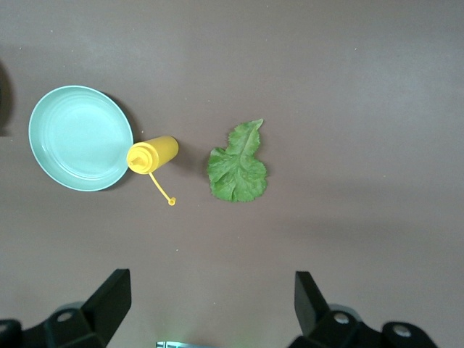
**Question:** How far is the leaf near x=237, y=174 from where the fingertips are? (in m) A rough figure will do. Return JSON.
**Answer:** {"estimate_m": 0.39}

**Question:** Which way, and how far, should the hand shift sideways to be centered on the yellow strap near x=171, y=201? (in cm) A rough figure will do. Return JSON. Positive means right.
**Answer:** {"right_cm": -8}

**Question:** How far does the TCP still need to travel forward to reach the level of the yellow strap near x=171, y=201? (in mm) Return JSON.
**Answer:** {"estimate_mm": 270}

